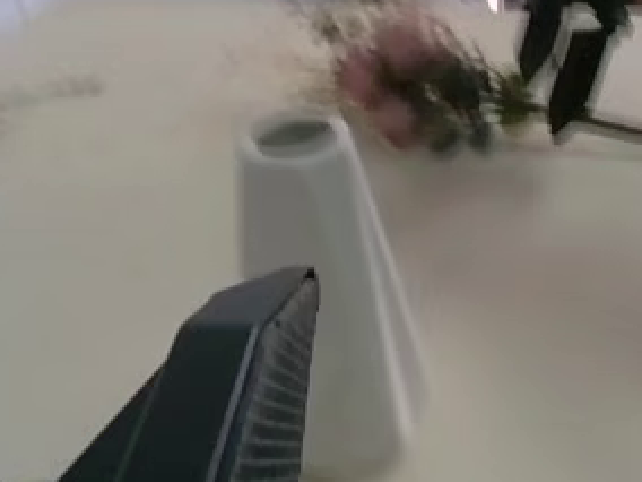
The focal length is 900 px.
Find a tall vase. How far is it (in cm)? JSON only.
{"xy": [310, 213], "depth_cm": 31.2}
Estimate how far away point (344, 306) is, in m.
0.328
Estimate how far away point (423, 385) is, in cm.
37.6
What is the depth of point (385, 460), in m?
0.356
